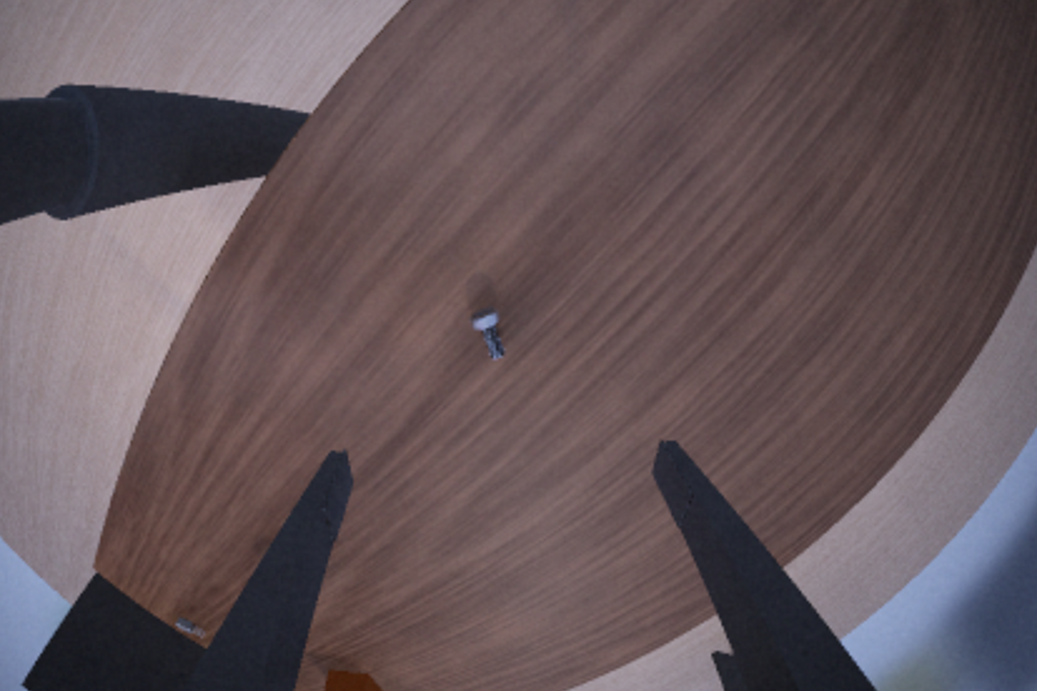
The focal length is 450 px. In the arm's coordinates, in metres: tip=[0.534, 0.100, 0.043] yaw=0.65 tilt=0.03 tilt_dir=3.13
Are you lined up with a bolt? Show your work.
Bolt: pixel (487, 324)
Where the gripper would land: (497, 350)
Offset right in the image ≈ -0.006 m
Offset up in the image ≈ 0.017 m
Image right, in the arm's axes = (cos(yaw), sin(yaw)) = (cos(0.65), sin(0.65)) = (0.796, 0.605)
Image up, in the arm's axes = (-sin(yaw), cos(yaw)) = (-0.605, 0.796)
Move = offset right · image right + offset up · image up = -0.006 · (0.796, 0.605) + 0.017 · (-0.605, 0.796) = (-0.015, 0.010) m
Target = tip + move = (0.534, 0.100) + (-0.015, 0.010) = (0.519, 0.110) m
Distance to move = √((-0.015)² + 0.010²) = 0.018 m
Lined up (within 0.02 m)? 0.018 < 0.02, so yes
